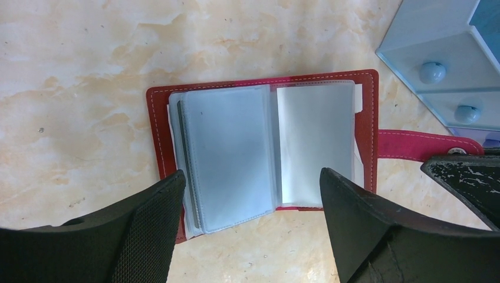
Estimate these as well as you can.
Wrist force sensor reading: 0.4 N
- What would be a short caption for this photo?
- Open red wallet on a table
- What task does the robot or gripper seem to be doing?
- Handling an open wallet
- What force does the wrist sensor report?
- 0.4 N
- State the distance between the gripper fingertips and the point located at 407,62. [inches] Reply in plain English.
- Around 7.1 inches, I'd say.
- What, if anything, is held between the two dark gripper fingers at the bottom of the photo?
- Nothing clearly visible
